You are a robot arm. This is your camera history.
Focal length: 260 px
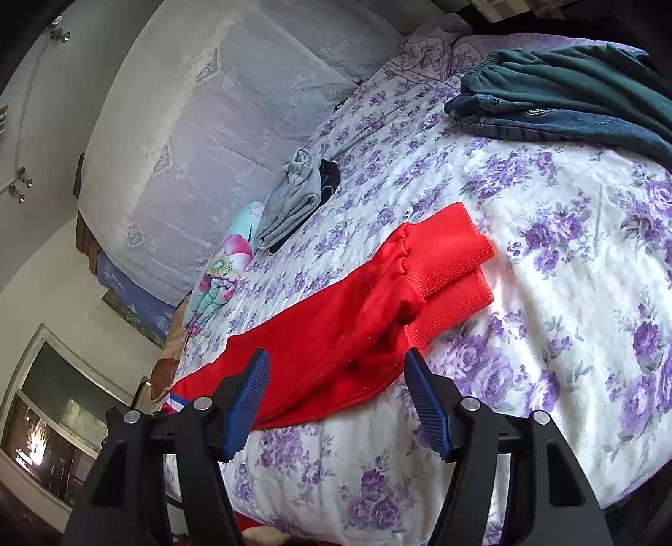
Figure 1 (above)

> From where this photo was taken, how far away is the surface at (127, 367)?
137.3 centimetres
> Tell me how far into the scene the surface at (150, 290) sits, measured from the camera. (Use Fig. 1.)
122.9 centimetres
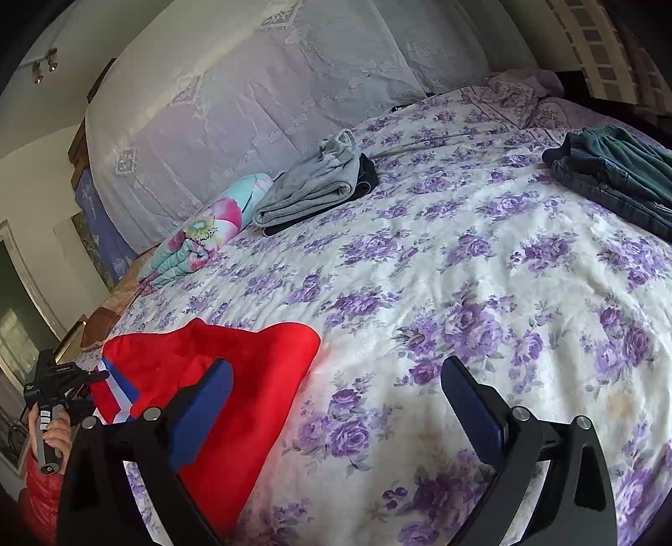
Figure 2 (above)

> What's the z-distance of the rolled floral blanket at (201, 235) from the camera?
55.3 centimetres
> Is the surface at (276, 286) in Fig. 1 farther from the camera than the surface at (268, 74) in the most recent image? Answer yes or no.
no
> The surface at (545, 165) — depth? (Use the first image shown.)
13.6 centimetres
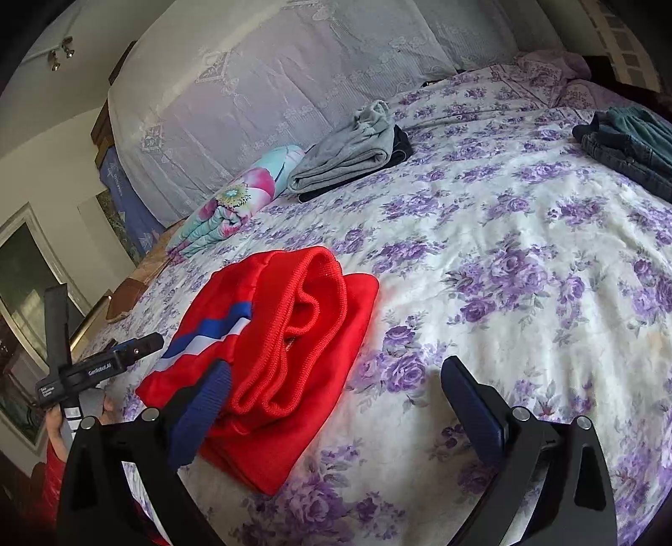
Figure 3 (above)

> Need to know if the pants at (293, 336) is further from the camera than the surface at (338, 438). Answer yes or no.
yes
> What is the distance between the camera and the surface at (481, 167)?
27.2 centimetres
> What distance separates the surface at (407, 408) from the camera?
10.1 centimetres
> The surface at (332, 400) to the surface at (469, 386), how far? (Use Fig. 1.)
10.0 centimetres
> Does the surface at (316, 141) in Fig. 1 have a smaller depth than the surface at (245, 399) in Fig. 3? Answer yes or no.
no
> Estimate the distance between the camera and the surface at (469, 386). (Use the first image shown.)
10.6 centimetres
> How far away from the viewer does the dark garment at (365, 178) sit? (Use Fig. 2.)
49.0 centimetres
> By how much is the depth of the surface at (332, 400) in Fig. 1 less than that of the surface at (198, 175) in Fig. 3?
80.2 centimetres
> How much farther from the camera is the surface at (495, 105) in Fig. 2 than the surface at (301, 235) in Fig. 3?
11.1 centimetres
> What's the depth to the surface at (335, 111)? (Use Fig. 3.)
72.8 centimetres
